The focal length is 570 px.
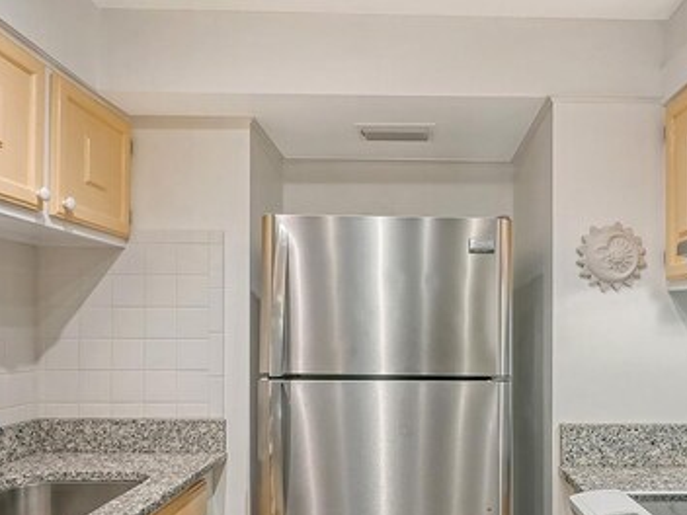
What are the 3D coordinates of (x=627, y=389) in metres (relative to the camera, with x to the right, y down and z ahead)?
(0.95, 0.44, 1.76)

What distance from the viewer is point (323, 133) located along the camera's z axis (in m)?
2.37

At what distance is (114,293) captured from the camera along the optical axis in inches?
87.0

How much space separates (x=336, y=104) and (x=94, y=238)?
3.04 feet

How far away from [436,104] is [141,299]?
127 cm

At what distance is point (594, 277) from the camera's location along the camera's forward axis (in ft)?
5.92

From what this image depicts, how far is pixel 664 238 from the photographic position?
70.9 inches

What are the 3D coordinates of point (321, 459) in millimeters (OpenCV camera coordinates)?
(-67, 650, 1784)

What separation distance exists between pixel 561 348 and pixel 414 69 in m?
1.05

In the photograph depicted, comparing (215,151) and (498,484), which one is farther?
(215,151)

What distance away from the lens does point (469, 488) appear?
5.62ft

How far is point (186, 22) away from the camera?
2.10 meters

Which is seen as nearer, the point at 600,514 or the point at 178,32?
the point at 600,514

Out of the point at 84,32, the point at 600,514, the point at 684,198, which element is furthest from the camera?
the point at 84,32

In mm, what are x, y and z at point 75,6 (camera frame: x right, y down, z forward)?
(-801, -752, 1973)

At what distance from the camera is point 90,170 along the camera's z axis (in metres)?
1.99

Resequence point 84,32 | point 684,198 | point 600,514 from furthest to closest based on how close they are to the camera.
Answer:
point 84,32 → point 684,198 → point 600,514

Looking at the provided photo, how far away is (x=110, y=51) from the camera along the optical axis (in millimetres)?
2113

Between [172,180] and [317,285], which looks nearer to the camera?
[317,285]

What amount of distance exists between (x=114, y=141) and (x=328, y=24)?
2.77 feet

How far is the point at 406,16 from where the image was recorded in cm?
199

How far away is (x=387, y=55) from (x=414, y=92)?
0.51 ft

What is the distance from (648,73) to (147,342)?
2.00 metres
